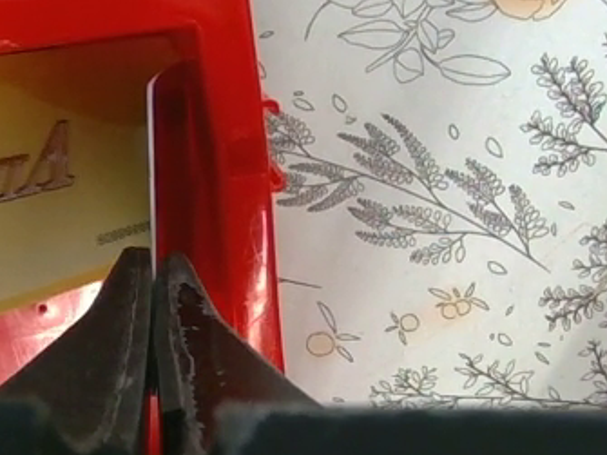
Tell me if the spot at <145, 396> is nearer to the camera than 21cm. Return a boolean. true
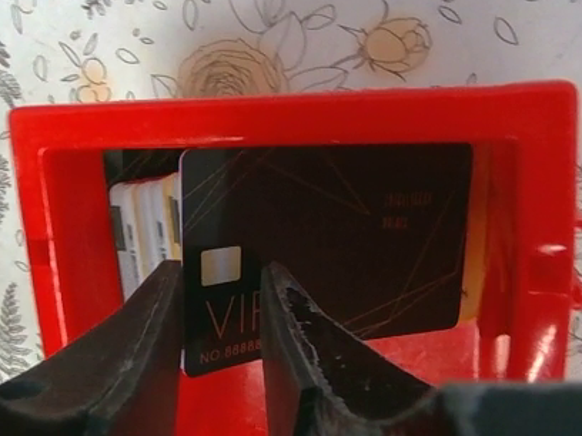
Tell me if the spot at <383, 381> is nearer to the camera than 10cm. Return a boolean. true
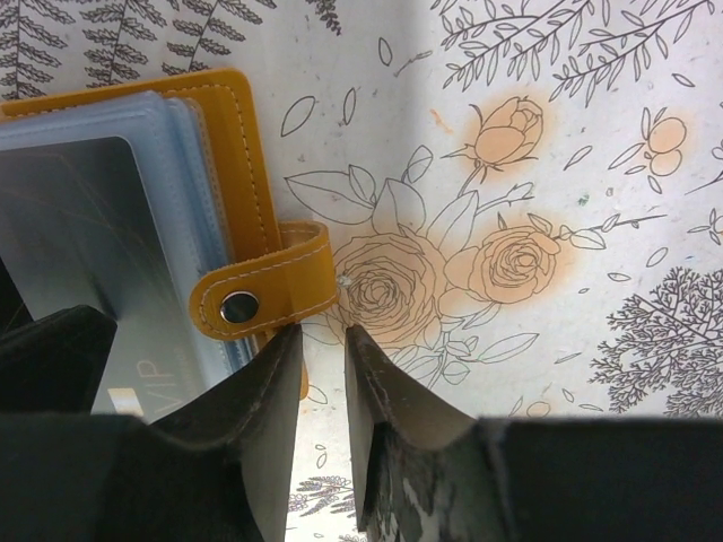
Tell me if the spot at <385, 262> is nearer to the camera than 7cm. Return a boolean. false
